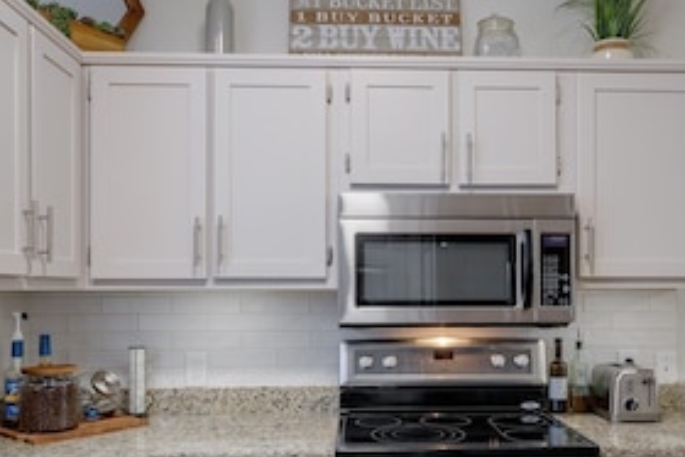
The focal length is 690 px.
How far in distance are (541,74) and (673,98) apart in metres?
0.47

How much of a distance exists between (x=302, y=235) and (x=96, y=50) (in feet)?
3.10

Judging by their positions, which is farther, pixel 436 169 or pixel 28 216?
pixel 436 169

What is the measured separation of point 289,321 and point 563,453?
1126 millimetres

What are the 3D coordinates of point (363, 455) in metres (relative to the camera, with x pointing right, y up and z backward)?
(0.07, -0.66, -1.95)

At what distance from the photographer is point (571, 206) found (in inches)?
90.7

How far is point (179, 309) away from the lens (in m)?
2.62

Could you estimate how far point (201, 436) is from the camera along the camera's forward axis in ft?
7.17

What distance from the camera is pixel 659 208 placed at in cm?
234

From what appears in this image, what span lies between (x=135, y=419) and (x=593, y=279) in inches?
64.4

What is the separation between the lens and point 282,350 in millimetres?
2604

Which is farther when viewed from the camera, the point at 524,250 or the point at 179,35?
the point at 179,35

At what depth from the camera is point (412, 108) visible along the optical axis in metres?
2.37

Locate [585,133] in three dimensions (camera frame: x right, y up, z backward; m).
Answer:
(0.85, 0.32, -2.36)

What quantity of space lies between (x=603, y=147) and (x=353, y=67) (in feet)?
2.96

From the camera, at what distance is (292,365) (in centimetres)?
260

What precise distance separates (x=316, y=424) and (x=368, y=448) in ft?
1.40

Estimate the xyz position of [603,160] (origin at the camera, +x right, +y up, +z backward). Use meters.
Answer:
(0.91, 0.23, -2.35)

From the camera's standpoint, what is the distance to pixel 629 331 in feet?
8.44

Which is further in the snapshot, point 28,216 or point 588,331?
point 588,331

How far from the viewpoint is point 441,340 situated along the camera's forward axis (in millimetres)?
2418
